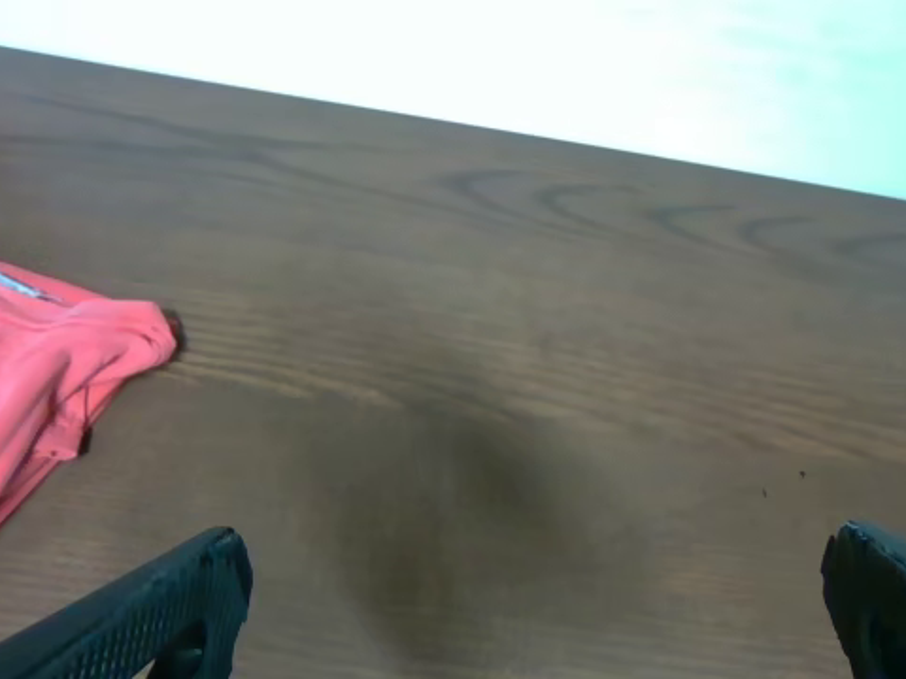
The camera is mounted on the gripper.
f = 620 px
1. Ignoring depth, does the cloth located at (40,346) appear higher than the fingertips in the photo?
yes
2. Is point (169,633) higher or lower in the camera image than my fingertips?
lower
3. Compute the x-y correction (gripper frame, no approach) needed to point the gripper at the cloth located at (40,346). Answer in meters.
left by 0.293 m / down by 0.088 m
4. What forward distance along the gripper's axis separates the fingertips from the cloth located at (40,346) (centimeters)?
24.8 cm
